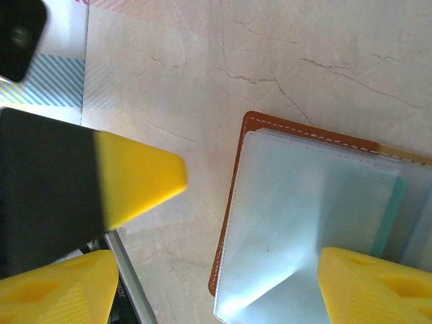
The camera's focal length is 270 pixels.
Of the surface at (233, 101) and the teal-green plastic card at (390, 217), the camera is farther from the surface at (233, 101).
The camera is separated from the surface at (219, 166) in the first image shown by 160 mm.
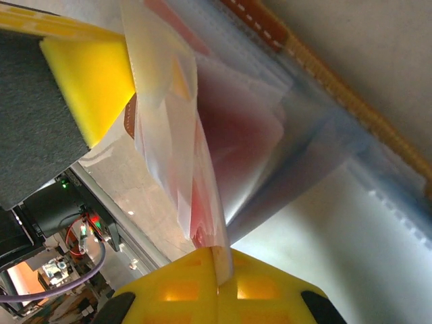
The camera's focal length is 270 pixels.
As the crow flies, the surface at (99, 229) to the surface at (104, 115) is 311 mm.
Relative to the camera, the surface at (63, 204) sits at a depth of 340 mm.
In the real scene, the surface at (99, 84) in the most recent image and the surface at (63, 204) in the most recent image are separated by 310 mm, point to point.
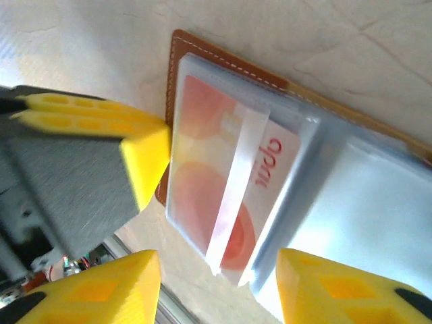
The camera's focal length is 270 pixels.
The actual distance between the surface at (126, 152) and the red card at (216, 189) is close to 39 mm.
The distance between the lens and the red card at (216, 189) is 111 mm.
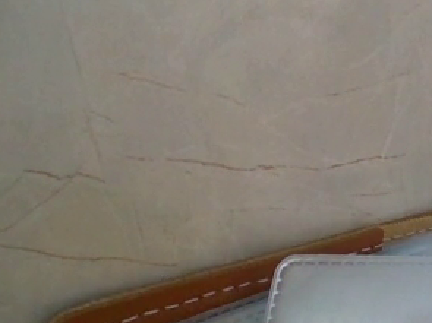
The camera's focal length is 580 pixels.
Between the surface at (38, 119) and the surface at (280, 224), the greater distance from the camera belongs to the surface at (280, 224).
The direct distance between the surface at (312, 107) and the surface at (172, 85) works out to 23 mm.
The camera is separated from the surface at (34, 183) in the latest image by 70 mm.
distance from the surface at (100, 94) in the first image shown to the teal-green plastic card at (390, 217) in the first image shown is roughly 355 mm
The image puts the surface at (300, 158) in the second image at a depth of 74 mm.
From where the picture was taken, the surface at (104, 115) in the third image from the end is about 89 mm away.
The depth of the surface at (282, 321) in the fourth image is 83 mm.
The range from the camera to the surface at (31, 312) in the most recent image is 74 mm.
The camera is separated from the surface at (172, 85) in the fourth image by 75 mm.
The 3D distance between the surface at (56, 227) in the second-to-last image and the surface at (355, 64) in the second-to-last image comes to 116 mm.
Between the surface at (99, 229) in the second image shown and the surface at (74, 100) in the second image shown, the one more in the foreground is the surface at (74, 100) in the second image shown.
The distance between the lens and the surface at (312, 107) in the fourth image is 87 mm.
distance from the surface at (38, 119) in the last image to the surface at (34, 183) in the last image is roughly 8 mm
